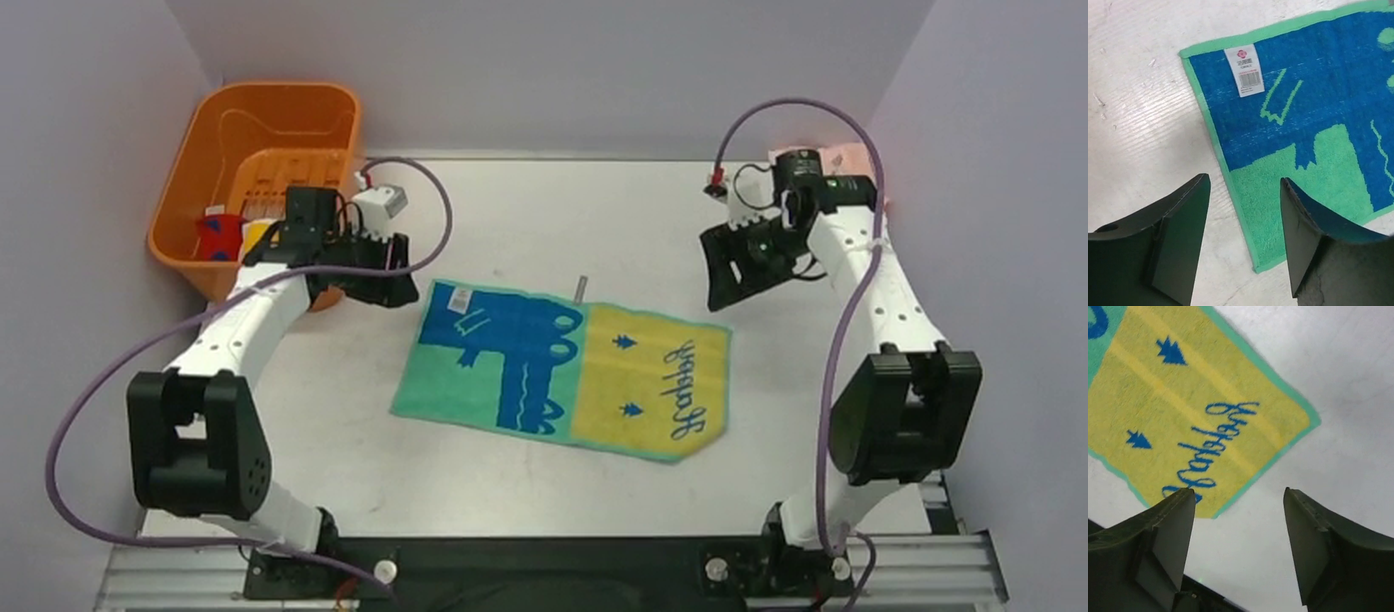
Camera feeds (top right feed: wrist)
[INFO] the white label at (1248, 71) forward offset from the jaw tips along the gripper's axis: 147 millimeters
